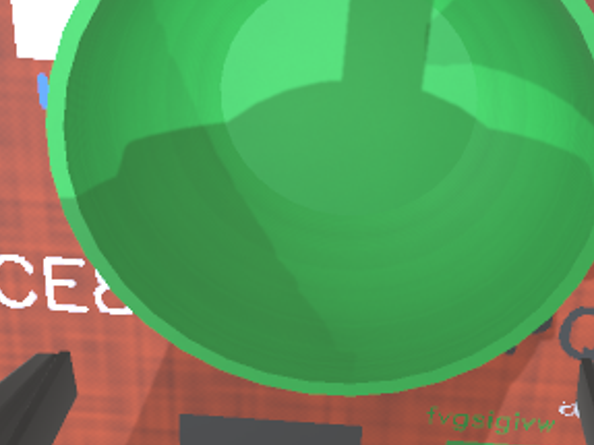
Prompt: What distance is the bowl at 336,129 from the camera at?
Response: I'd estimate 17.9cm.

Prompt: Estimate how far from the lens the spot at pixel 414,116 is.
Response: The depth is 17.6cm.

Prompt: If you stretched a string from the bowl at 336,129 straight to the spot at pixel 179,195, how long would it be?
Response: My estimate is 3.5cm.

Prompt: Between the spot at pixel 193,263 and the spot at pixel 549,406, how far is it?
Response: Close to 9.6cm.

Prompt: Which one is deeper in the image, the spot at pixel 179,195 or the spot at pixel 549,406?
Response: The spot at pixel 549,406, I'd say.

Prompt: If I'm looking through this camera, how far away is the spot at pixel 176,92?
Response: 17.4cm from the camera.

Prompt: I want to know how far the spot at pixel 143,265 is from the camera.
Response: It's roughly 17.3cm from the lens.

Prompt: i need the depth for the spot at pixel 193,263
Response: The spot at pixel 193,263 sits about 18.1cm away.

